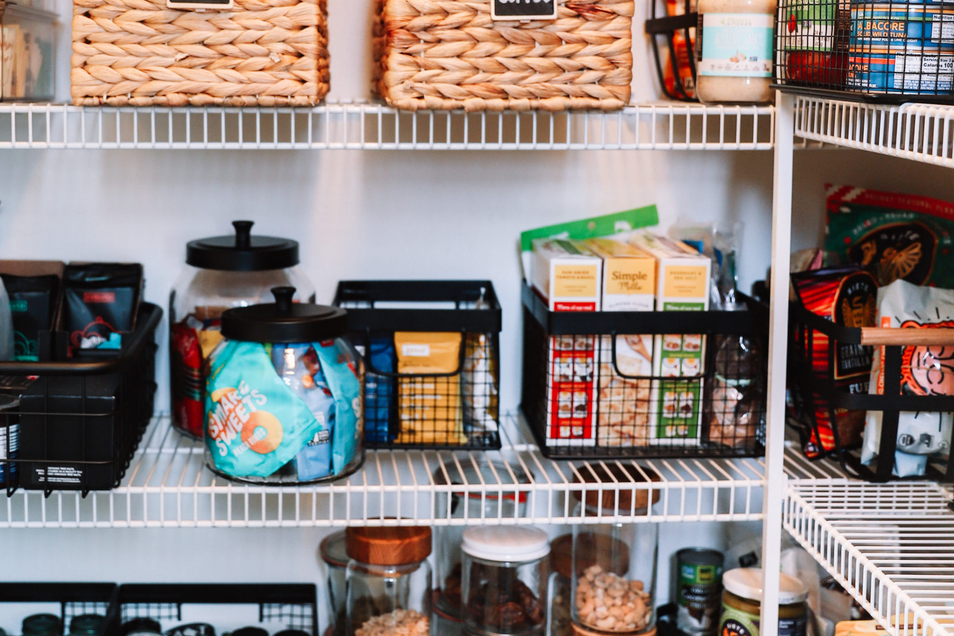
- Report the depth value at the woven seagrass basket @ (199, 41). (in m) Roughly is fine.
- 1.6 meters
- Distance of the small glass jar with lid @ (216, 296) from the lens in m? Roughly is fine.
- 1.8 meters
- What distance separates the small glass jar with lid @ (216, 296) from the granola jar @ (387, 607) in m? Roughly is fine.
- 0.4 meters
- What would a ruler say the small glass jar with lid @ (216, 296) is, lengthwise in m? Roughly is fine.
- 0.2 meters
- Tell me how far into the scene the granola jar @ (387, 607) sits, measured from the camera. (in m) Roughly is fine.
- 1.8 meters
